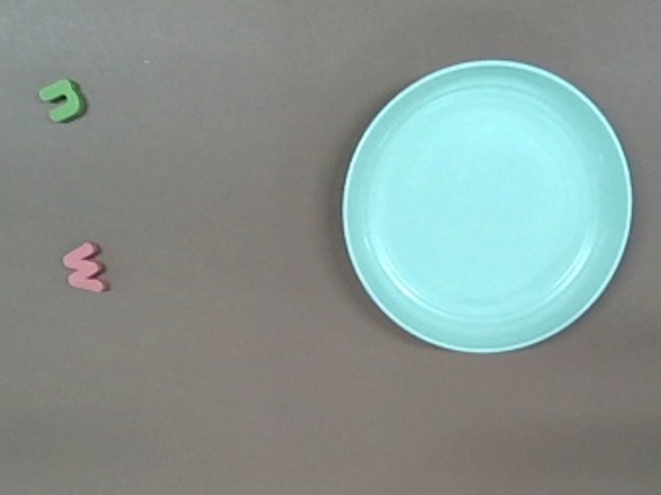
<question>need width of the blue plate at (487, 198)</question>
<answer>19.8 centimetres</answer>
<question>Estimate how far from the lens the blue plate at (487, 198) is.</question>
<answer>53.8 centimetres</answer>
